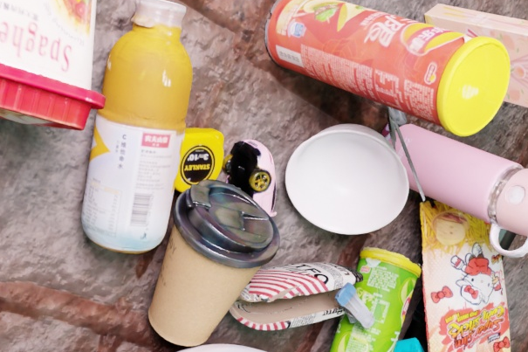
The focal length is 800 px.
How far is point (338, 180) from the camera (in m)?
0.750
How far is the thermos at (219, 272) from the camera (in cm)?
68.8
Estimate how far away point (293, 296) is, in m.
0.782
